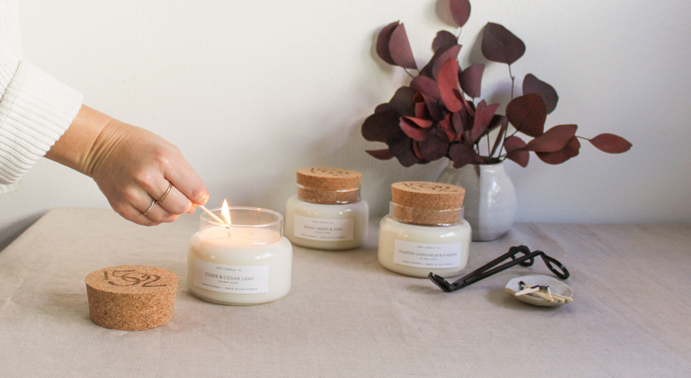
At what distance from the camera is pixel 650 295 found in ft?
2.87

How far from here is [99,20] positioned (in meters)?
1.12

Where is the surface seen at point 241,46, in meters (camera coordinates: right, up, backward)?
(-0.22, 0.30, -1.16)

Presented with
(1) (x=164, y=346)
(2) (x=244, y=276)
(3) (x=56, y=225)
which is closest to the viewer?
(1) (x=164, y=346)

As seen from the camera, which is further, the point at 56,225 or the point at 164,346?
the point at 56,225

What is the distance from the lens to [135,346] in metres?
0.61

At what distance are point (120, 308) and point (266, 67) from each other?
0.68 meters

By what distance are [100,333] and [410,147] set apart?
67cm

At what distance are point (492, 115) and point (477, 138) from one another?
0.06 meters

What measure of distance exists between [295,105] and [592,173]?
709mm

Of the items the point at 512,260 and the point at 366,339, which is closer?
the point at 366,339

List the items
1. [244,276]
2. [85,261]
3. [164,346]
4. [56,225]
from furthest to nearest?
[56,225], [85,261], [244,276], [164,346]

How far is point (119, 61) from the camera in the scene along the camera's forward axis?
3.75ft

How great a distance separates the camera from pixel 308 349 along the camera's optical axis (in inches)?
25.0

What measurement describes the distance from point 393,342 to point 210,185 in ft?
2.28

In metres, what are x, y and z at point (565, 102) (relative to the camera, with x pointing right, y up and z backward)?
(0.49, 0.19, -1.27)

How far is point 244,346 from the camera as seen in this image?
2.08 ft

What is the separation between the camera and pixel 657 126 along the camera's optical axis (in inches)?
51.4

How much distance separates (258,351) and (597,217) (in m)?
1.02

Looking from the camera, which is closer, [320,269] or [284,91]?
[320,269]

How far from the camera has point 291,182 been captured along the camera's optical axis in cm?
125

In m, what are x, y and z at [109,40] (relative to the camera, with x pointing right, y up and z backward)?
(-0.48, 0.31, -1.13)

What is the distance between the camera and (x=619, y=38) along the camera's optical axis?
4.11 feet
